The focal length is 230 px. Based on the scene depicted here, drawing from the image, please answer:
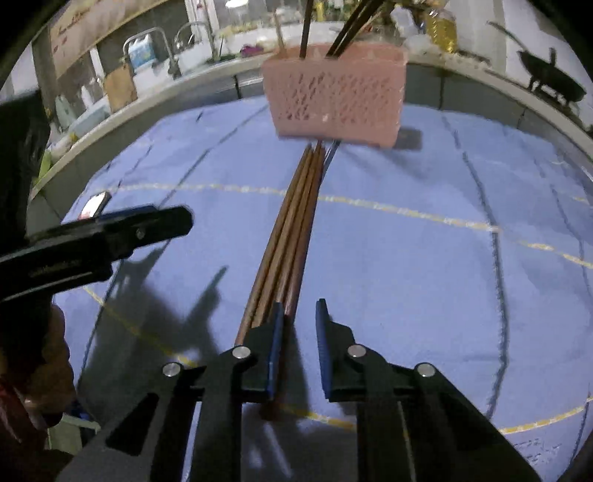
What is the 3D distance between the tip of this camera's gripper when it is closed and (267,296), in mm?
25

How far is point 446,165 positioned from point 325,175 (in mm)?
137

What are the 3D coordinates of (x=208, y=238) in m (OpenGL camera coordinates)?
(-0.075, 0.013, -0.180)

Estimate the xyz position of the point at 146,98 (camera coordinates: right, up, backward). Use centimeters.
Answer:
(-48.5, 49.7, -47.9)

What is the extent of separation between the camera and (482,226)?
0.145 meters

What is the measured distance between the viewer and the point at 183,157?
0.917ft

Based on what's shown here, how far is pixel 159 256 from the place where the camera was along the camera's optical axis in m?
0.176

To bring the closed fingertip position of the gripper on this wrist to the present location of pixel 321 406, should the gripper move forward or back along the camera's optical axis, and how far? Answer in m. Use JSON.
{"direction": "back", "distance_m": 0.025}

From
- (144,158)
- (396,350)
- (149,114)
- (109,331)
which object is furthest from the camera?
(149,114)

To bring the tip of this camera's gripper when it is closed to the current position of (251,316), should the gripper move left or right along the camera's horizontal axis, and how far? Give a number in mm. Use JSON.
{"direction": "left", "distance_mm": 30}

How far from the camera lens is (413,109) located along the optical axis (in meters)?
0.318

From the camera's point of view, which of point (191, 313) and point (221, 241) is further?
point (221, 241)

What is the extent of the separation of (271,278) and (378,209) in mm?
100

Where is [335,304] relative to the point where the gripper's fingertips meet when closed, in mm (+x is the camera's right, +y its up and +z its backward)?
(22, 5, -6)

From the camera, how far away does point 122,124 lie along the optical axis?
51.7 centimetres

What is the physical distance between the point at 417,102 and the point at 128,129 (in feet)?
3.431

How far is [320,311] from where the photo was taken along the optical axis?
0.114 meters

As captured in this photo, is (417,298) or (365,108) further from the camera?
(365,108)

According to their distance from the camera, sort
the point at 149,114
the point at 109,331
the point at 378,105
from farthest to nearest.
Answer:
1. the point at 149,114
2. the point at 378,105
3. the point at 109,331

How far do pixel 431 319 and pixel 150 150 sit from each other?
0.477m

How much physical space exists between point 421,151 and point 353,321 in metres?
0.211

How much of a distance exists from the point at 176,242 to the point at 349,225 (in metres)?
0.148

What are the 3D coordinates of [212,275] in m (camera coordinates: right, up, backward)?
(-0.063, -0.016, -0.159)

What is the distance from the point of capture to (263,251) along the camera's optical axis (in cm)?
16.6

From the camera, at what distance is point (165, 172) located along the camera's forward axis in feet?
0.864

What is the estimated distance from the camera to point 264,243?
0.169 meters
